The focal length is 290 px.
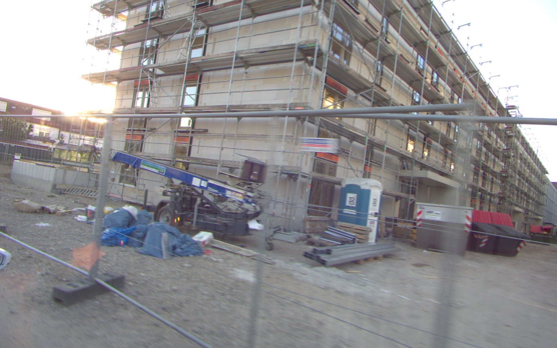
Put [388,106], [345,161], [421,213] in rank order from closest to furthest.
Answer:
1. [388,106]
2. [421,213]
3. [345,161]

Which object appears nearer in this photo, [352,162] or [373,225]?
[373,225]

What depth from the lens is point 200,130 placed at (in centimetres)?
1271

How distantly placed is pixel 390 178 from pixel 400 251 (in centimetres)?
693

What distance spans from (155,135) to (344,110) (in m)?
14.5

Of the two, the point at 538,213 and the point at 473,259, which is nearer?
the point at 473,259

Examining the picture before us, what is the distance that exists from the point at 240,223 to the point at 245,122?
5447mm

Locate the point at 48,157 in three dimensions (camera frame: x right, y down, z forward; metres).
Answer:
(-26.34, -2.71, 32.62)

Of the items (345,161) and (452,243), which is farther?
(345,161)

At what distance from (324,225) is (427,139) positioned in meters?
9.97

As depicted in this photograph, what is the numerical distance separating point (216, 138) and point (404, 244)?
30.3 ft

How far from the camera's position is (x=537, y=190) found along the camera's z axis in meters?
50.6

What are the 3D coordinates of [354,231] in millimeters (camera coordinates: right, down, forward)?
(2511, 1600, 9610)

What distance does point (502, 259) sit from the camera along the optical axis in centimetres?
1201

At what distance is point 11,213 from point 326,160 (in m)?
9.83

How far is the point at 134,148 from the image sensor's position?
49.9ft

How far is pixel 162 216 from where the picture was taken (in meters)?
8.01

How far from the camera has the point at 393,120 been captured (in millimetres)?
1695

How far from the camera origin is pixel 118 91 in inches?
646

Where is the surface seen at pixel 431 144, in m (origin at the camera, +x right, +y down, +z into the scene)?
(9.95, -2.34, 18.79)

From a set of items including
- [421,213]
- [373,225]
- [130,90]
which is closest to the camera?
[373,225]

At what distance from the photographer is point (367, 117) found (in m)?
1.68

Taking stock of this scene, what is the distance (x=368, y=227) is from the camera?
32.4ft
